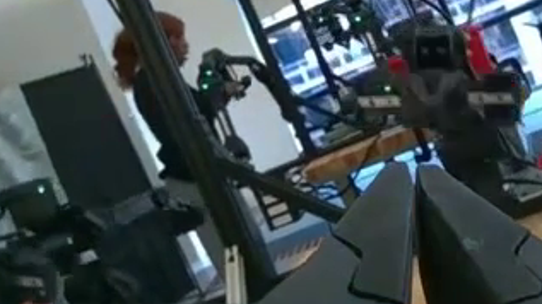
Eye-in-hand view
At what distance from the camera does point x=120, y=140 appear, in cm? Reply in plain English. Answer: The distance from the camera to point x=120, y=140 is 356.6 cm.
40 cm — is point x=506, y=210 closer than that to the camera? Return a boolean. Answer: false
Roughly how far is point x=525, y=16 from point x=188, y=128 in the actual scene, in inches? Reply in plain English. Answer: Taking depth into account, point x=525, y=16 and point x=188, y=128 are 141.2 in apart.
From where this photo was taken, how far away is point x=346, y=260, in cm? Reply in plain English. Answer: Relative to the camera, point x=346, y=260 sits at a depth of 6.9 cm.
